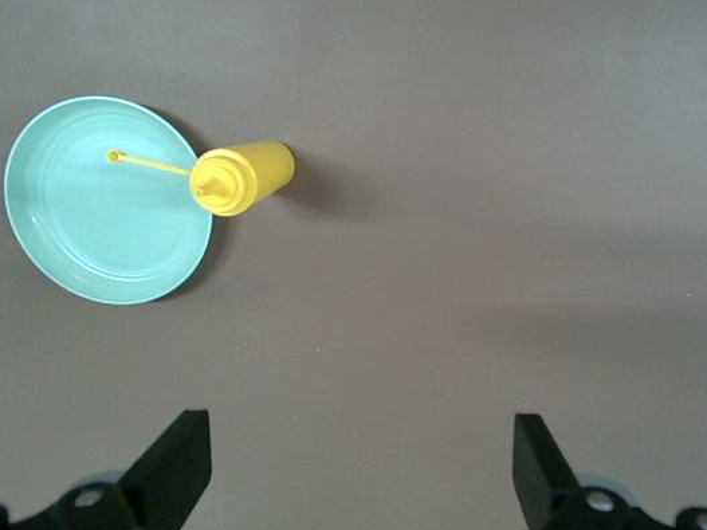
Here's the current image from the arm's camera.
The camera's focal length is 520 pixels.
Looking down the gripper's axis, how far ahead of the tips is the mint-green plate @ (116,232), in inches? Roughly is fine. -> Around 14 in
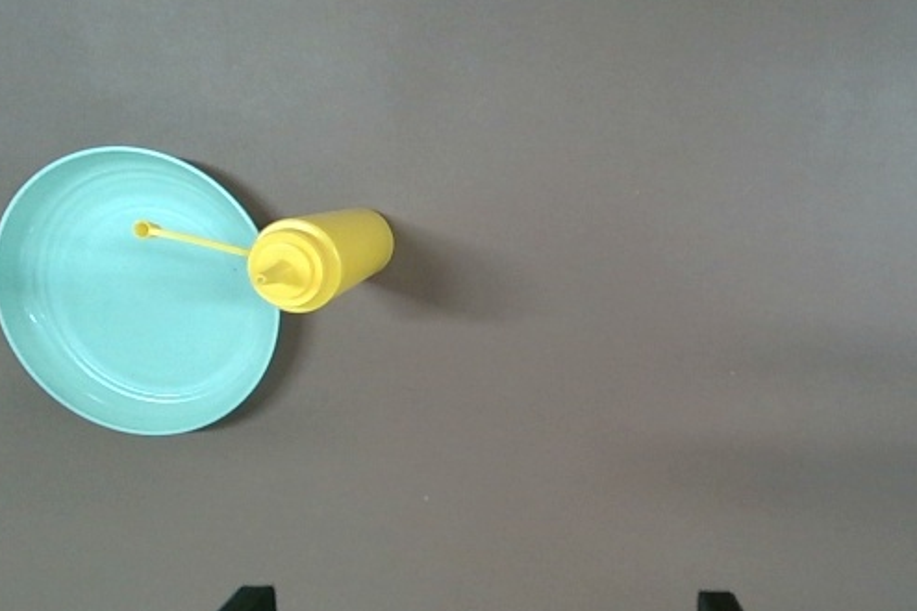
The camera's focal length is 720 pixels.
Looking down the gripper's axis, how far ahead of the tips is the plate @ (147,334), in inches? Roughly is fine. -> Around 14 in
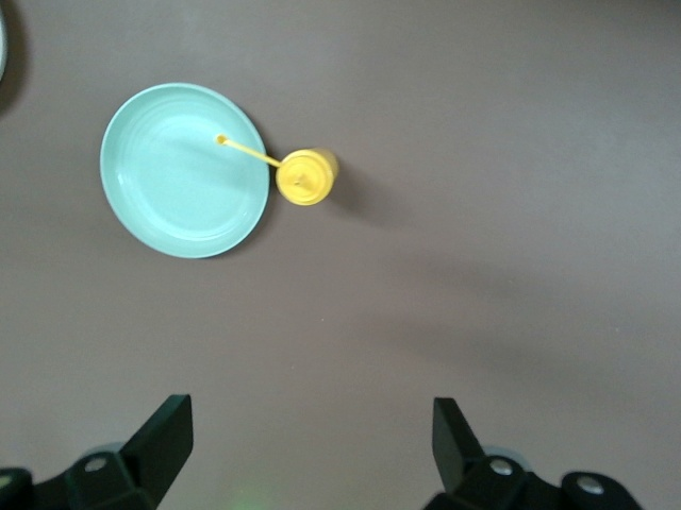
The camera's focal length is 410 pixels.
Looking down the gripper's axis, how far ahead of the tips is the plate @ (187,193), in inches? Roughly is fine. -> Around 14 in
